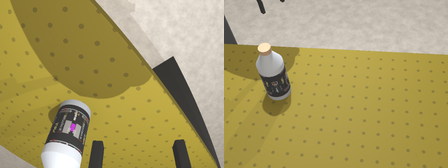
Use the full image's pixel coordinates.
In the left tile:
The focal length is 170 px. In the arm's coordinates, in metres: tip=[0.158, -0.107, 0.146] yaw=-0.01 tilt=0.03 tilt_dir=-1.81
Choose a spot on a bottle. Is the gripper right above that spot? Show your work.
Bottle: pixel (65, 144)
Going straight down, the gripper lands at: (133, 57)
Error right in the picture ≈ -0.103 m
Error up in the picture ≈ -0.090 m
Picture right, in the arm's axes = (cos(yaw), sin(yaw)) = (cos(-0.01), sin(-0.01)) = (1.000, -0.010)
Picture up, in the arm's axes = (-sin(yaw), cos(yaw)) = (0.010, 1.000)
Move = error right * picture right + error up * picture up = -0.103 * (1.000, -0.010) + (-0.090) * (0.010, 1.000) = (-0.104, -0.089) m
Target = tip + move = (0.158, -0.107) + (-0.104, -0.089) = (0.054, -0.196) m
Distance to move = sqrt((-0.104)^2 + (-0.089)^2) = 0.137 m
Lined up (within 0.02 m)? 0.137 >= 0.02, so no
